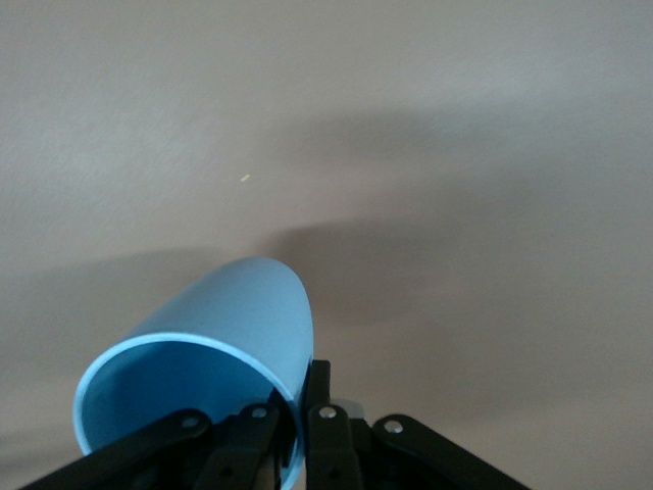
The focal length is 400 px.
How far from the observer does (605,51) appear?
28.1 centimetres

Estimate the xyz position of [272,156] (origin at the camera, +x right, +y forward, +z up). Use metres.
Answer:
(-0.039, 0.268, 0.063)

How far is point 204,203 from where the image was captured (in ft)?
0.886

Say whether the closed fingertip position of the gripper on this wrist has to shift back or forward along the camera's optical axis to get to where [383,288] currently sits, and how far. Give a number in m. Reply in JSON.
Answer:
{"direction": "forward", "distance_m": 0.139}

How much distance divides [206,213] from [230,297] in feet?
0.477

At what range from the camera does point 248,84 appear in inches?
10.04

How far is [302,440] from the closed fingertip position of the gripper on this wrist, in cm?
3.6

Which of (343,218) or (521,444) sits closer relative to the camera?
(343,218)

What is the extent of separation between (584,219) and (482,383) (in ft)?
0.518

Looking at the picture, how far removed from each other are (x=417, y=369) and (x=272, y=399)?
0.222m

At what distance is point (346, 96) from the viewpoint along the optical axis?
0.265m

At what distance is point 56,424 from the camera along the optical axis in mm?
295

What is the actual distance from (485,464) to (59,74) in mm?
295

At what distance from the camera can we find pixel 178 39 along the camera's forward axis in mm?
243

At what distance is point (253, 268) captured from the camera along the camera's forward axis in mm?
183

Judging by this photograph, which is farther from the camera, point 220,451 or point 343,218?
point 343,218

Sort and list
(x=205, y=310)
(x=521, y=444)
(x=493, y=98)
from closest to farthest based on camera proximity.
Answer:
(x=205, y=310), (x=493, y=98), (x=521, y=444)

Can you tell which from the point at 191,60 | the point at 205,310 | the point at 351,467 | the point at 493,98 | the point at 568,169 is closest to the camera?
the point at 351,467

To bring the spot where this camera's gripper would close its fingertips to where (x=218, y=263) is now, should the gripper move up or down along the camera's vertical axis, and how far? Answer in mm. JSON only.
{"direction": "up", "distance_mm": 52}

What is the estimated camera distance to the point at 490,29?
0.874ft

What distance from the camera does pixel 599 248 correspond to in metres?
0.321

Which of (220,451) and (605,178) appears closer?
(220,451)

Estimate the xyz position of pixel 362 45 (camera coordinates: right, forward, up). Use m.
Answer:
(0.022, 0.258, 0.134)

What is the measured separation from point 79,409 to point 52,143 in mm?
195

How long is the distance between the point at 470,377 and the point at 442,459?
0.860 ft

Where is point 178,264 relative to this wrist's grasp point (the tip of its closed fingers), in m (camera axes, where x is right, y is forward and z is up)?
(-0.097, 0.114, 0.051)

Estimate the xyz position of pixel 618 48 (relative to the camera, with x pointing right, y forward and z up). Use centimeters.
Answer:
(20.7, 28.2, 14.4)
